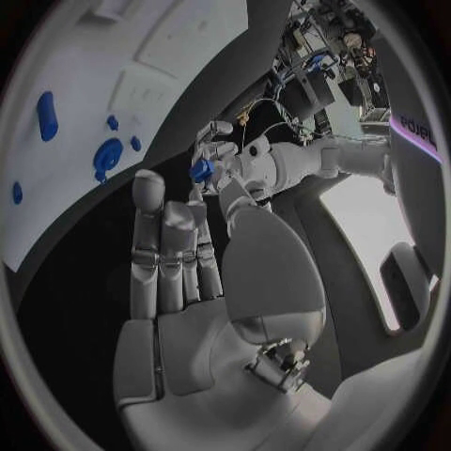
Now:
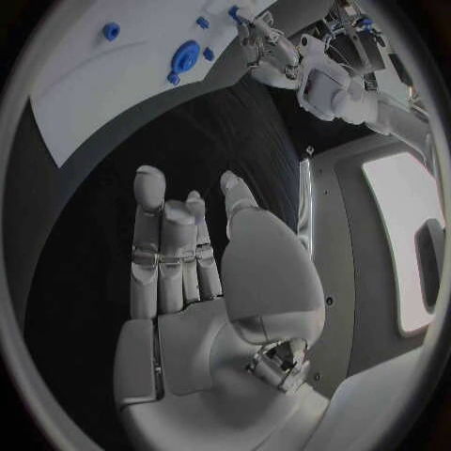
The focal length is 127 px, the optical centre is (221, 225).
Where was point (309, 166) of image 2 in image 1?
[271, 208]
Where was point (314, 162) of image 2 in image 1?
[275, 204]
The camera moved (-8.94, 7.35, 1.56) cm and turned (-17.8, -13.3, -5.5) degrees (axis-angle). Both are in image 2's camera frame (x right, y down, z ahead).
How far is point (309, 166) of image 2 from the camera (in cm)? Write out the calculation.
In image 1: (271, 208)
Lens distortion: too large to triangulate
Depth ≈ 207.6 cm
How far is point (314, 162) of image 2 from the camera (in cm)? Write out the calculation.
In image 1: (275, 204)
Lens distortion: too large to triangulate
Depth ≈ 203.9 cm
